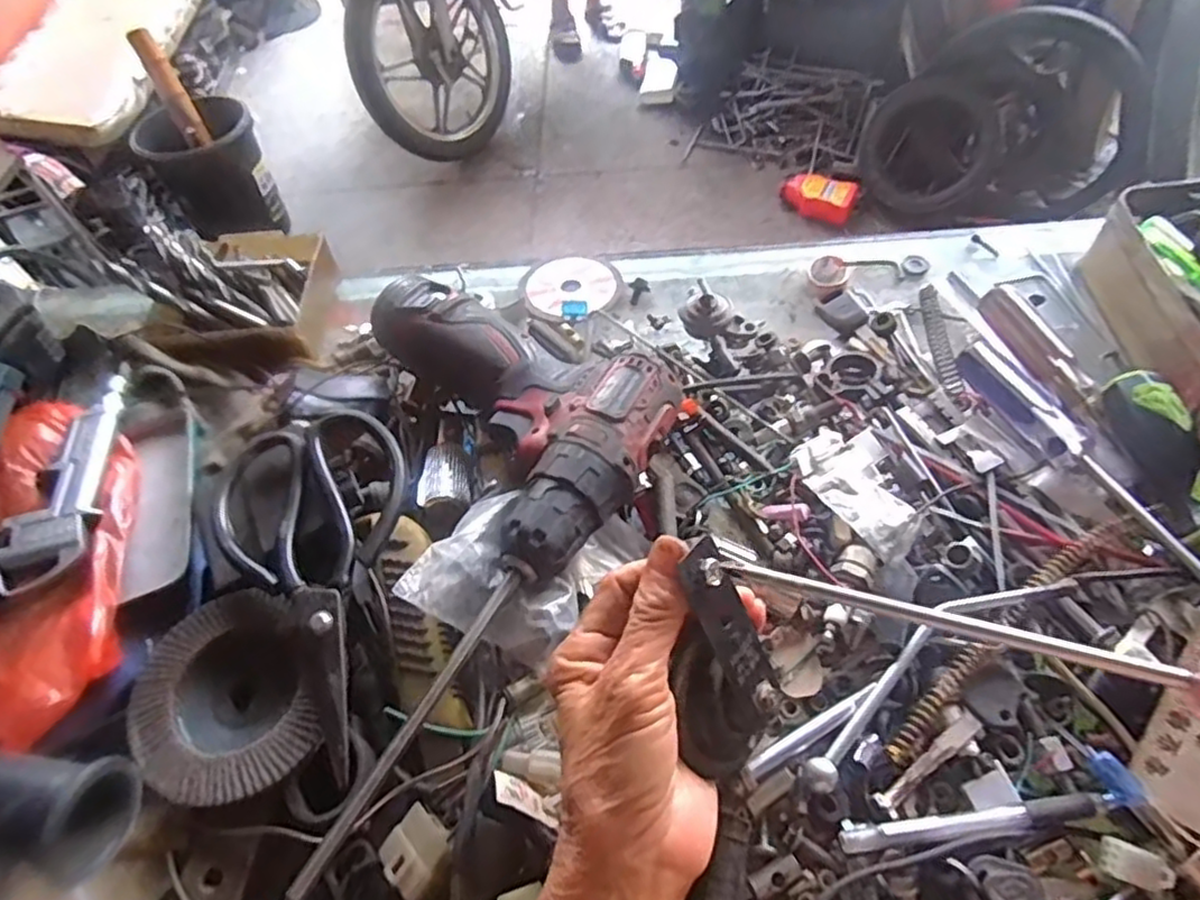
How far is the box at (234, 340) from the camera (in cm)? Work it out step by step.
Opposite edges: (133, 332), (327, 332)
Physical span: about 13.6 cm
Apparent span = 327 - 133 = 194 px
Focal length: about 710 px
Distance from the camera = focal length * physical span / apparent span = 710 * 13.6 / 194 = 49.8 cm
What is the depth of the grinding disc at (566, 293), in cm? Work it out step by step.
Opposite edges: (524, 303), (620, 274)
Physical span: about 7.5 cm
Apparent span = sqrt((620 - 524)^2 + (303 - 274)^2) = 100 px
Distance from the camera = focal length * physical span / apparent span = 710 * 7.5 / 100 = 53.2 cm
